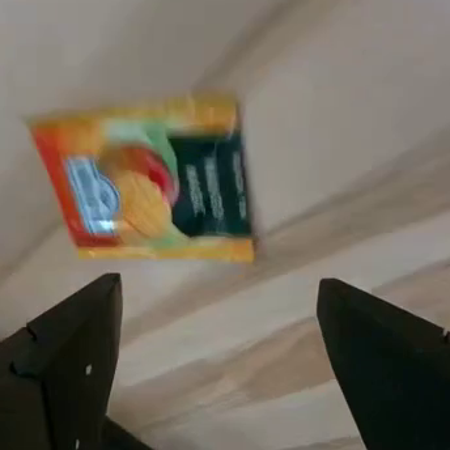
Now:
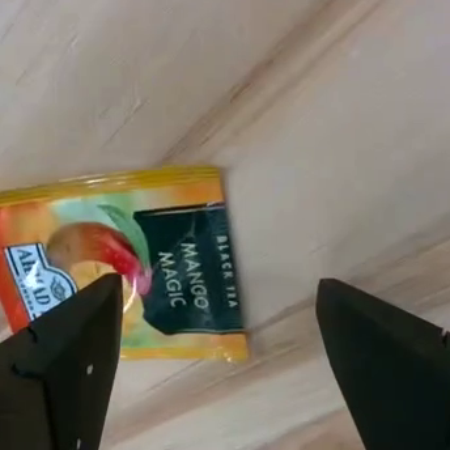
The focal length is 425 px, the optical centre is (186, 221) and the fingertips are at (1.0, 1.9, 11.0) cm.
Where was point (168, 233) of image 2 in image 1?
[194, 150]
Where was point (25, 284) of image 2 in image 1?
[80, 191]
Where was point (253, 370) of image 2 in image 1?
[256, 272]
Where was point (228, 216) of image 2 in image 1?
[242, 138]
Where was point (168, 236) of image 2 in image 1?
[193, 153]
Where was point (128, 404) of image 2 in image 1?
[158, 297]
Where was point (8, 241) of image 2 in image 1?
[67, 154]
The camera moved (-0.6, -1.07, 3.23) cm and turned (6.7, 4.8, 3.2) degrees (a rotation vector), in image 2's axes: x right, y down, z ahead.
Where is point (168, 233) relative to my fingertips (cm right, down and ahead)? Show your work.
Match in image 1: (194, 150)
Lens distortion: small
Without the rotation = (194, 150) rotated by (-6.7, -4.8, -3.2) degrees = (156, 201)
Parallax in y = 201 - 233 = -32 px
Pixels from centre = 201 - 221 = -20 px
Depth = (focal length * move down - pixels from centre * move ahead) / parallax = (425 * (-1.07) - (-20) * 3.23) / (-32) = (-454.75 - (-64.6)) / (-32) = -390.15 / (-32) = 12.2 cm
Right of the camera = (x - centre x) * depth / focal length = (168 - 186) * 12.2 / 425 = -0.5 cm
Down from the camera = (y - centre y) * depth / focal length = (233 - 221) * 12.2 / 425 = 0.3 cm
Offset = (right, down, depth) - fingertips = (-0.5, 0.3, 12.2) - (1.0, 1.9, 11.0) = (-1.5, -1.6, 1.2) cm
Would the fingertips close on that exact spot? no
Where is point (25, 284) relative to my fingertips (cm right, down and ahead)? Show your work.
Match in image 1: (80, 191)
Lens distortion: small
Without the rotation = (80, 191) rotated by (-6.7, -4.8, -3.2) degrees = (41, 248)
Parallax in y = 248 - 284 = -36 px
Pixels from centre = 248 - 221 = 27 px
Depth = (focal length * move down - pixels from centre * move ahead) / parallax = (425 * (-1.07) - 27 * 3.23) / (-36) = (-454.75 - 87.21) / (-36) = -541.96 / (-36) = 15.1 cm
Right of the camera = (x - centre x) * depth / focal length = (25 - 186) * 15.1 / 425 = -5.7 cm
Down from the camera = (y - centre y) * depth / focal length = (284 - 221) * 15.1 / 425 = 2.2 cm
Offset = (right, down, depth) - fingertips = (-5.7, 2.2, 15.1) - (1.0, 1.9, 11.0) = (-6.7, 0.3, 4.1) cm
Would the fingertips close on that exact spot? no
